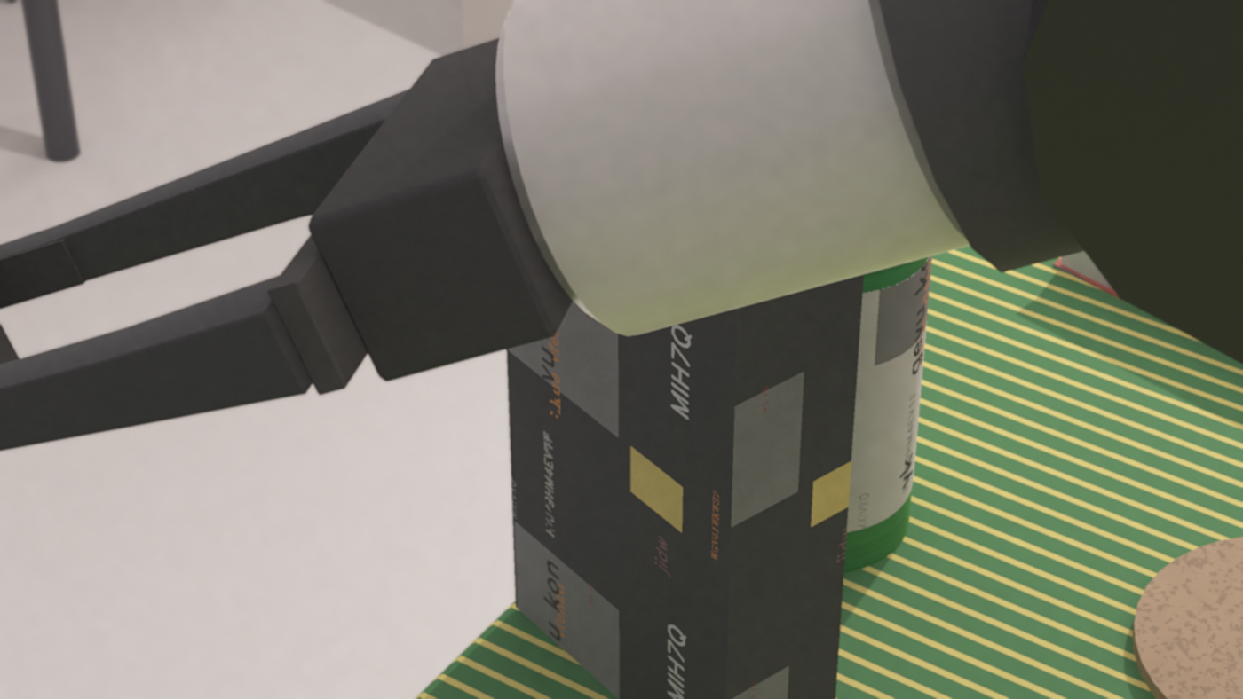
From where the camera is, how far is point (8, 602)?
5.520ft

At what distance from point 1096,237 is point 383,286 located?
121mm

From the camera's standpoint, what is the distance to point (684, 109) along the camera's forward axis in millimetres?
423

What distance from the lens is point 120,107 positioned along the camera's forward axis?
216.3 centimetres

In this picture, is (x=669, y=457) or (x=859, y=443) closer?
(x=669, y=457)

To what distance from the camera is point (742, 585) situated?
2.012 ft

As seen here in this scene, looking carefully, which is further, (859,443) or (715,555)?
(859,443)

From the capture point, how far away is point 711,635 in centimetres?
62.6

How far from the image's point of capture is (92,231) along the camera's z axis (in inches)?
21.00

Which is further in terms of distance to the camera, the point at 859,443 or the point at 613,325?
the point at 859,443

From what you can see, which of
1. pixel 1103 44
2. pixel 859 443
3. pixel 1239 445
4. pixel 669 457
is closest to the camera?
pixel 1103 44

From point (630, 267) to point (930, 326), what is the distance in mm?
383

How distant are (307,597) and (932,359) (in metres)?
0.953

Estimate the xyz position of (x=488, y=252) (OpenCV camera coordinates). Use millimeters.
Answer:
(-22, -16, 433)

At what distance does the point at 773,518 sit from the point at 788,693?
2.44 inches

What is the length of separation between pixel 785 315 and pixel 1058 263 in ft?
0.922

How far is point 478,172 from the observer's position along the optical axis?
0.427m

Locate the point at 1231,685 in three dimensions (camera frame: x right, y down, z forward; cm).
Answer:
(15.8, 8.7, 67.7)

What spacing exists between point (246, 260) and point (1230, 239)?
5.386ft

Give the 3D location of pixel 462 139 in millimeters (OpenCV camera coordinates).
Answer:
(-27, -36, 446)

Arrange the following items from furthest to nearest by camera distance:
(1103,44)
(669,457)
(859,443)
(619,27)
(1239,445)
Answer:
1. (1239,445)
2. (859,443)
3. (669,457)
4. (619,27)
5. (1103,44)

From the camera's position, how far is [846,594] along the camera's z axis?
27.99 inches

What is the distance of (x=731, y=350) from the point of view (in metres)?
0.570
